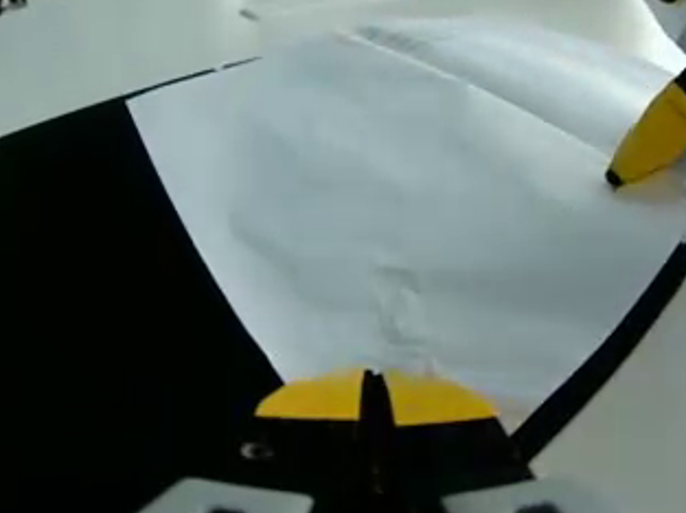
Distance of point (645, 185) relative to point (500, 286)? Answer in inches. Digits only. 3.8
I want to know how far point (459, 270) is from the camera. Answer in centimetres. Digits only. 15.9
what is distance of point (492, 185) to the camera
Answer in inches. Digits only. 7.5
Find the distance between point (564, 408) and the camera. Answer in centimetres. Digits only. 12.1
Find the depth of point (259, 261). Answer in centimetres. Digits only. 16.9
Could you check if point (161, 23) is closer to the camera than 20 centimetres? no
